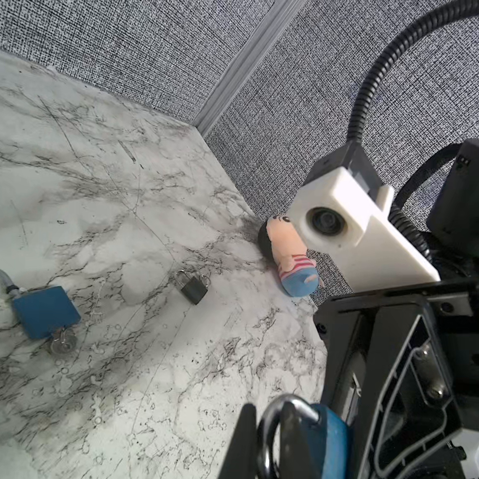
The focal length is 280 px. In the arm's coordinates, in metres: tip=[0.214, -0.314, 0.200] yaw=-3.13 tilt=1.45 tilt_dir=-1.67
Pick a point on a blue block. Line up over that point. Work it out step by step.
Blue block: pixel (44, 307)
Going straight down, the gripper lands at: (263, 422)
Offset right in the picture ≈ -0.081 m
Offset up in the picture ≈ 0.125 m
Picture right, in the arm's axes = (cos(yaw), sin(yaw)) = (cos(-3.13), sin(-3.13)) = (-1.000, -0.012)
Picture up, in the arm's axes = (-sin(yaw), cos(yaw)) = (0.012, -1.000)
Move = offset right * picture right + offset up * picture up = -0.081 * (-1.000, -0.012) + 0.125 * (0.012, -1.000) = (0.083, -0.124) m
Target = tip + move = (0.214, -0.314) + (0.083, -0.124) = (0.297, -0.438) m
Length of the move = sqrt(0.083^2 + (-0.124)^2) = 0.149 m
Lined up to begin with (within 0.02 m)? 0.149 >= 0.02, so no
